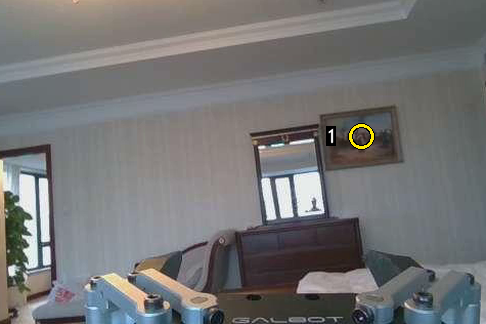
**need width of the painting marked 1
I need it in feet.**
2.7 ft

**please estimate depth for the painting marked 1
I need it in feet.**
14.1 ft

